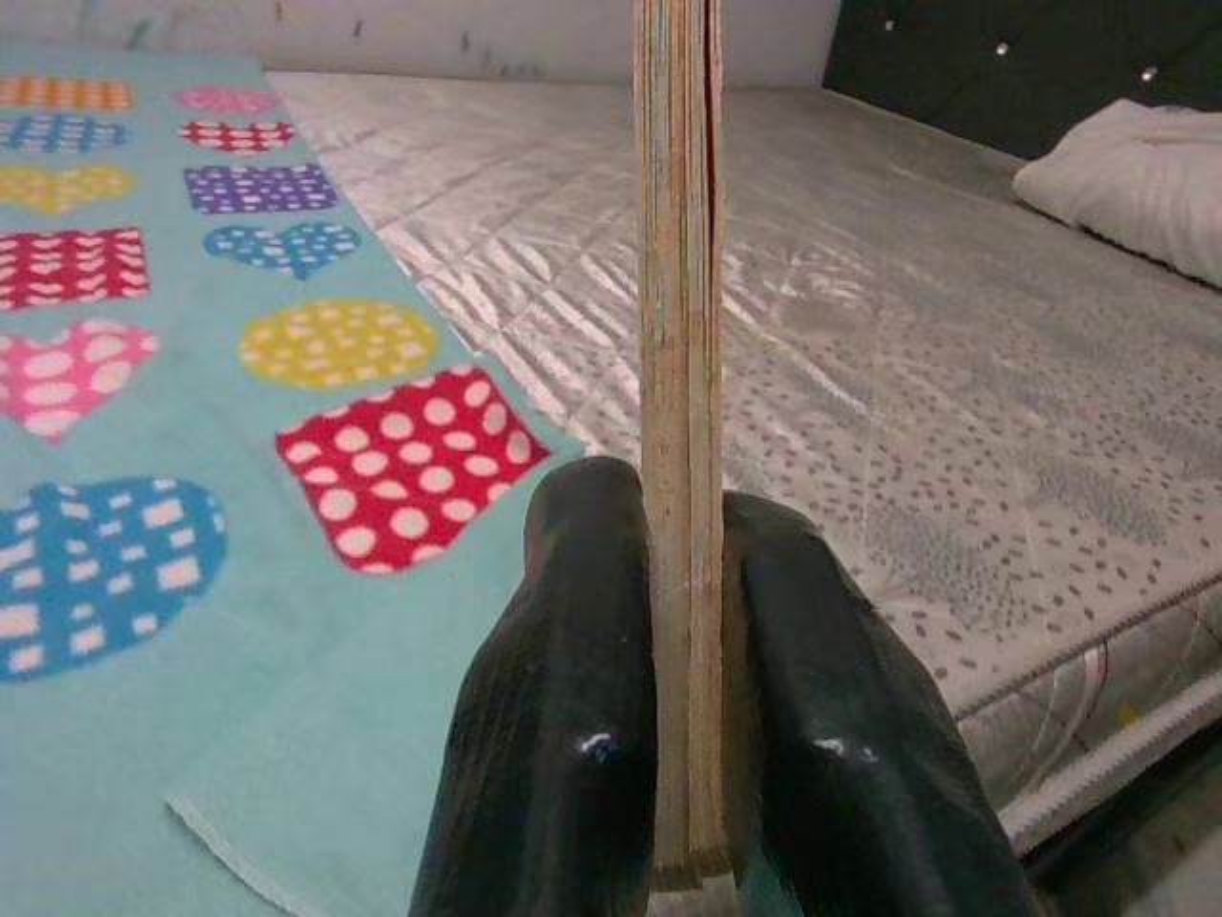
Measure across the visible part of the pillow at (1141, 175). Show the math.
True span ≈ 18.9 cm
Edge pixels: (1114, 241), (1170, 109)
Span in the image = √((1170 - 1114)² + (241 - 109)²) = 143 px
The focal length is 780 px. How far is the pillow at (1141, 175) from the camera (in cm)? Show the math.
Depth = focal length × true span / span in the image = 780 × 18.9 / 143 = 103.1 cm
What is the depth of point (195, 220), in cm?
69.2
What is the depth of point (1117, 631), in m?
0.414
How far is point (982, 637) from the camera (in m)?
0.398
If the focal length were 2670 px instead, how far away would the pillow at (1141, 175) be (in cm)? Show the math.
Depth = focal length × true span / span in the image = 2670 × 18.9 / 143 = 352.9 cm
